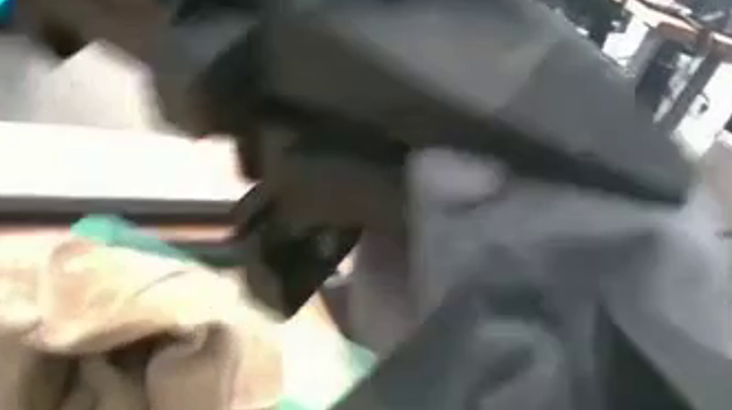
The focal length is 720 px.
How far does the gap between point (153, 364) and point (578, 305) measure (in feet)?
0.90

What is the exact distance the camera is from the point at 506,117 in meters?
0.12

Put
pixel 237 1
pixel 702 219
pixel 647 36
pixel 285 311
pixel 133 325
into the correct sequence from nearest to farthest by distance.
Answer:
pixel 702 219
pixel 237 1
pixel 285 311
pixel 133 325
pixel 647 36

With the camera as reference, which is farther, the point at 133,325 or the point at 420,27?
the point at 133,325

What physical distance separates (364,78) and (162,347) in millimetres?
255

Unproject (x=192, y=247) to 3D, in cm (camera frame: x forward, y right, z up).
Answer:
(62.0, -14.1, -3.6)

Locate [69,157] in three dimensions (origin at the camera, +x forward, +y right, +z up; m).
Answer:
(0.663, -0.256, 0.041)

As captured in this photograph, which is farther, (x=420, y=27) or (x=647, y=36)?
(x=647, y=36)

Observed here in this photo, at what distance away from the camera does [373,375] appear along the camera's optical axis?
0.07 meters

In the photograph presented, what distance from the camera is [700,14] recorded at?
3.48m

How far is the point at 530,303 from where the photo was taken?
0.11m

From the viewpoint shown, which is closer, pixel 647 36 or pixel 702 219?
pixel 702 219

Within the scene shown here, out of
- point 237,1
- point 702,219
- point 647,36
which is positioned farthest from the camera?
point 647,36

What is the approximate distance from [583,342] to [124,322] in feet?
0.79

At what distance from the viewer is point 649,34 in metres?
3.13

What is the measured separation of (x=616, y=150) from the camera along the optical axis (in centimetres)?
11.9

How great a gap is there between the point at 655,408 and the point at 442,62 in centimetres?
6.7

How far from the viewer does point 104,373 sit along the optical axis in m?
0.37

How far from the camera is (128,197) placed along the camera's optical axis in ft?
2.11

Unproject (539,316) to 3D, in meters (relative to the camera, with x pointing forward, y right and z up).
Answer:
(0.113, 0.028, -0.018)

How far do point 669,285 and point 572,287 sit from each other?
16 millimetres

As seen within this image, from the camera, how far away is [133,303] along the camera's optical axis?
0.32m
